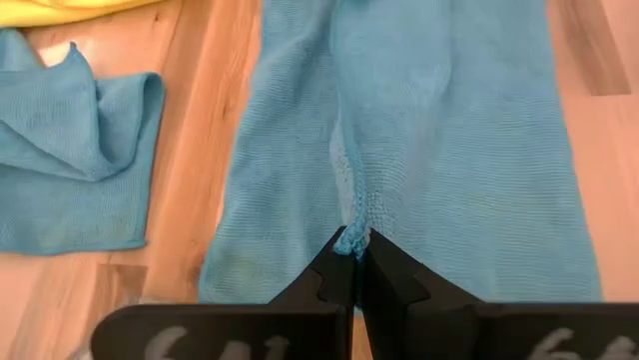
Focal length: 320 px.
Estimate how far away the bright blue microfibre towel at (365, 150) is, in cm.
20.1
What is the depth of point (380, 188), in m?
0.19
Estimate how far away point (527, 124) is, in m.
0.20
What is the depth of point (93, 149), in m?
0.23
